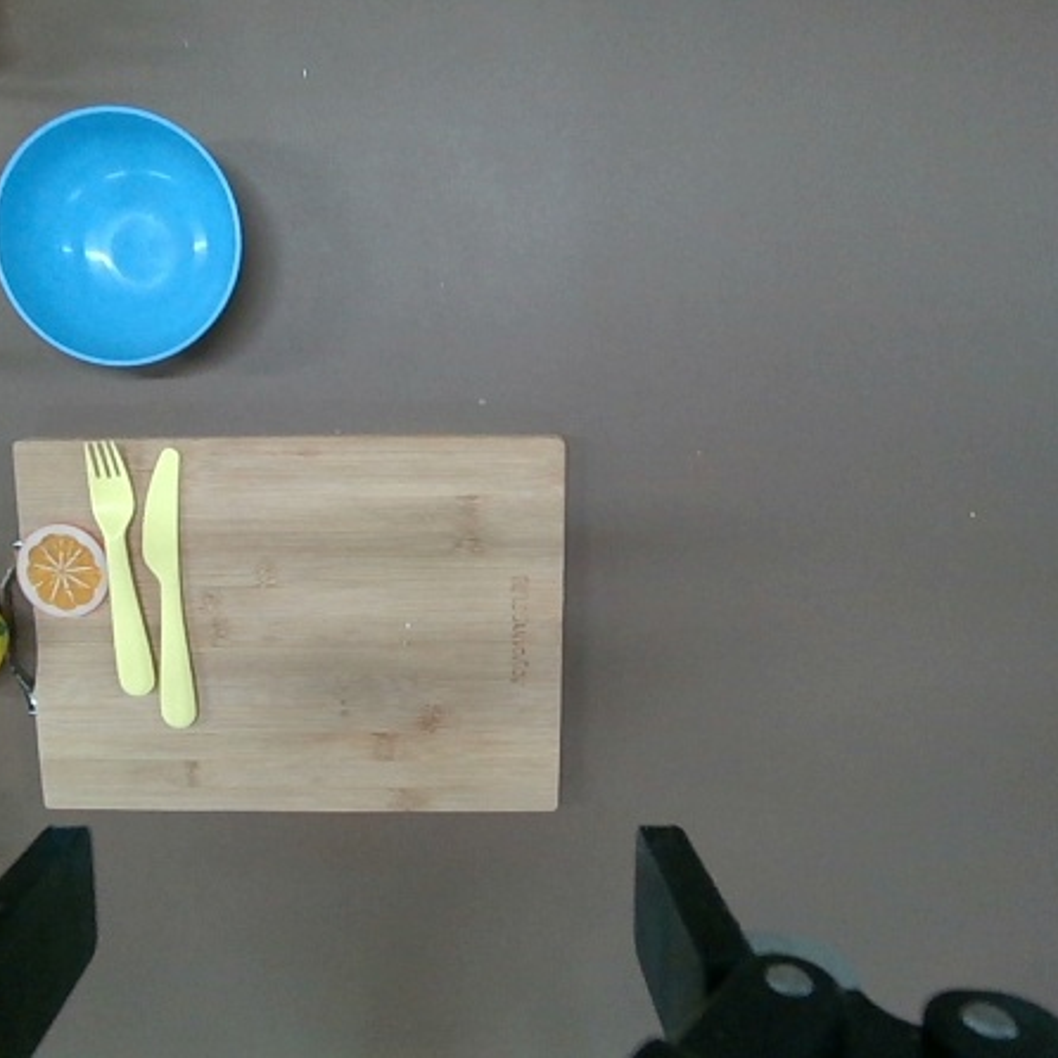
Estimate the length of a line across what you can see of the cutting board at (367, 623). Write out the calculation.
Real size ≈ 32.2 cm
Opposite edges: (36, 623), (561, 623)
Size in pixels = 561 - 36 = 525 px
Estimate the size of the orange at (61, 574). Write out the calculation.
Real size ≈ 5.6 cm
Opposite edges: (61, 525), (61, 615)
Size in pixels = 615 - 525 = 90 px
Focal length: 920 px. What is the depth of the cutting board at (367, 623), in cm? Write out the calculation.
Distance = focal length × real size / size in pixels = 920 × 32.2 / 525 = 56.4 cm
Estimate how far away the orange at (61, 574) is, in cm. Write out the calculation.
Distance = focal length × real size / size in pixels = 920 × 5.6 / 90 = 57.2 cm
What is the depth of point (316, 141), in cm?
52.9
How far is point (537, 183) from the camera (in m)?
0.53
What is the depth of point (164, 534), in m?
0.55
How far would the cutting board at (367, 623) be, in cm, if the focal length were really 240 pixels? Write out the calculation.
Distance = focal length × real size / size in pixels = 240 × 32.2 / 525 = 14.7 cm
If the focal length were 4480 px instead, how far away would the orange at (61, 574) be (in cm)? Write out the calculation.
Distance = focal length × real size / size in pixels = 4480 × 5.6 / 90 = 278.8 cm
